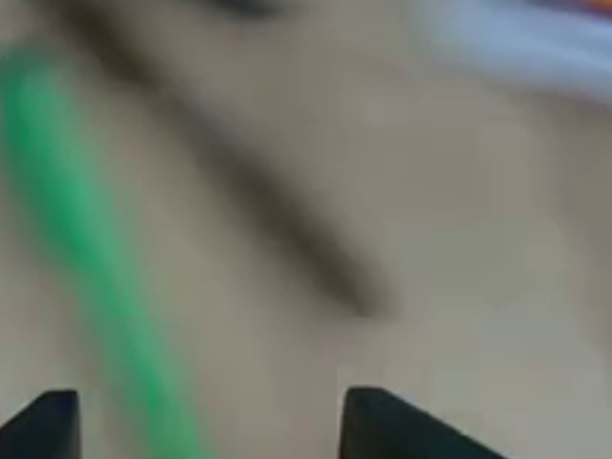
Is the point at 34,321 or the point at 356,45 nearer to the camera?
the point at 34,321

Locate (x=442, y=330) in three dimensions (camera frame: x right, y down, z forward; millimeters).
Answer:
(31, 24, 234)

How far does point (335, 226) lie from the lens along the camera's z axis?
0.237 m

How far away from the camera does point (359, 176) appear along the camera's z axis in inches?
9.47

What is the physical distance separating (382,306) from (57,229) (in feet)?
0.261

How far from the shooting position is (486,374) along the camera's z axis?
0.233m

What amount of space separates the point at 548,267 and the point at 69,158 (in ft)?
0.386

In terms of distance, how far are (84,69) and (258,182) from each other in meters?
0.052

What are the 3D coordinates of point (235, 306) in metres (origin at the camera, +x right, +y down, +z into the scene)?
(-0.017, 0.018, 0.229)

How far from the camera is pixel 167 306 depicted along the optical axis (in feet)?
0.742

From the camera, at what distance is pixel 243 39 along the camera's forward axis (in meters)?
0.245

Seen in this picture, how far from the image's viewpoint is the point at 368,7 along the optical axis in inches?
9.93

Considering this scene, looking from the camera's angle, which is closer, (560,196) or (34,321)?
(34,321)

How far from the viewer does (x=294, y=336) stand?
22.9cm

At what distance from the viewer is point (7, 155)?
22.9 centimetres

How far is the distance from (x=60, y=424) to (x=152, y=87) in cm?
16.0

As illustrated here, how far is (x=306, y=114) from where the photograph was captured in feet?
0.797

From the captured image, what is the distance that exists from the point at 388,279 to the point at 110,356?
0.068 m

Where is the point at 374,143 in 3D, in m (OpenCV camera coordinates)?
(0.015, -0.021, 0.243)

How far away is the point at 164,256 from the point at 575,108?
10.8 cm
